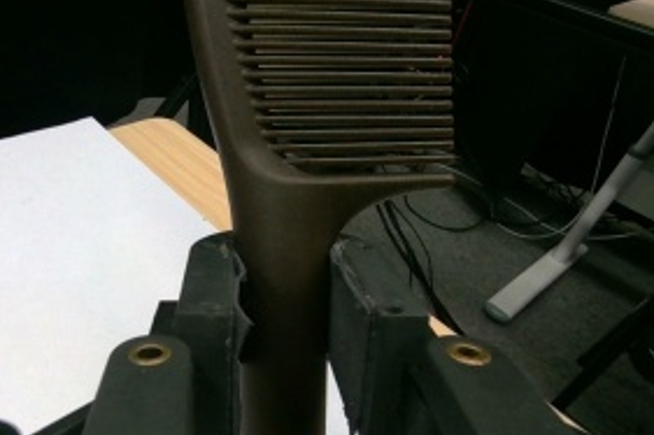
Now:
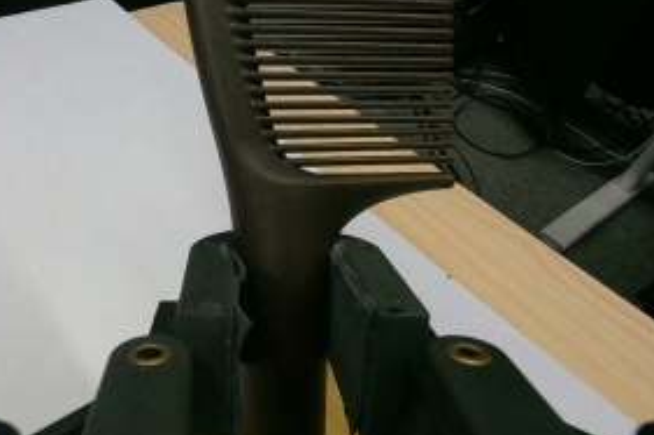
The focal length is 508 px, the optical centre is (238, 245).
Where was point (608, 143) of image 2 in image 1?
[544, 217]
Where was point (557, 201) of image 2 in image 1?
[502, 271]
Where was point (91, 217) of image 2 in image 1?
[83, 333]
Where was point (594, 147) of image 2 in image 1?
[532, 221]
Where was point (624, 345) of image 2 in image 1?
out of view
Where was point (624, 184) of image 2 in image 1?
[560, 256]
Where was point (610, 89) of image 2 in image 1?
[542, 169]
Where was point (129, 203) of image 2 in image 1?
[115, 319]
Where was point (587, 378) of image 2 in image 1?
out of view
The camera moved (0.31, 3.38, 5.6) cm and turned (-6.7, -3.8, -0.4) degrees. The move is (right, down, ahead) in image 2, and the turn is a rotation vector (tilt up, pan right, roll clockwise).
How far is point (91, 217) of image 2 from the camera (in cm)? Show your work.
Same point in image 1: (83, 333)
Lens distortion: small
With the camera's turn undone = (83, 333) rotated by (6.7, 3.8, 0.4) degrees = (121, 271)
Disparity in y = 271 - 217 = 54 px
Pixels from centre = 271 - 245 = 26 px
Depth = (focal length * move down - pixels from centre * move ahead) / disparity = (508 * 3.38 - 26 * 5.6) / 54 = (1717.04 - 145.6) / 54 = 1571.44 / 54 = 29.1 cm
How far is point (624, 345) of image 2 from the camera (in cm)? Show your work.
Same point in image 1: out of view, so can't triangulate
Depth by eye: about 28.1 cm
